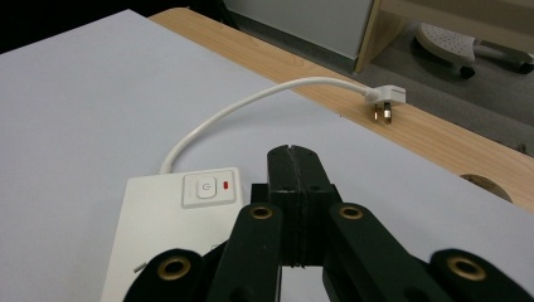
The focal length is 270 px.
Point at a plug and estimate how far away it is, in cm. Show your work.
Location: (384, 97)
Endpoints: (374, 114), (394, 85)
Size in pixels = sqrt((394 - 374)**2 + (114 - 85)**2) = 35 px
Actual size ~ 4.0 cm
Depth = focal length * actual size / size in pixels = 270 * 4.0 / 35 = 30.9 cm
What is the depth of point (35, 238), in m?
0.199
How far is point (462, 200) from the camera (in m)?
0.223
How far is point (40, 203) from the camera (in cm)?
21.8
